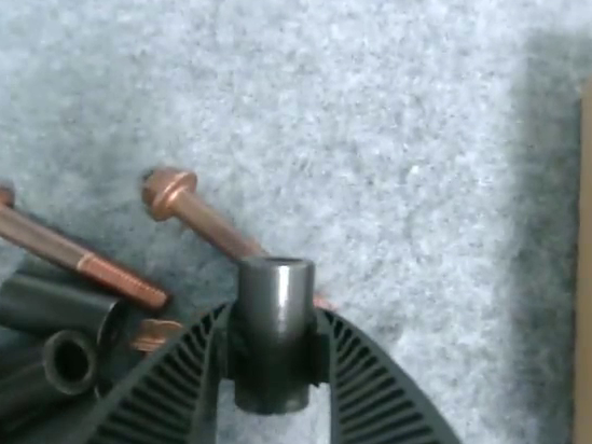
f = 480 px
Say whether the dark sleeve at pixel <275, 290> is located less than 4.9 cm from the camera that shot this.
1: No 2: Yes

1

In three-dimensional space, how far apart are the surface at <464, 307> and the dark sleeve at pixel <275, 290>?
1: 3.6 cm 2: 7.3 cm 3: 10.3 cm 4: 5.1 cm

2

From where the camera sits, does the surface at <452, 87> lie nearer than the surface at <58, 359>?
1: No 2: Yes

1

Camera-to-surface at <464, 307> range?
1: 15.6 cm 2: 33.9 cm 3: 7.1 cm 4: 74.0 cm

1

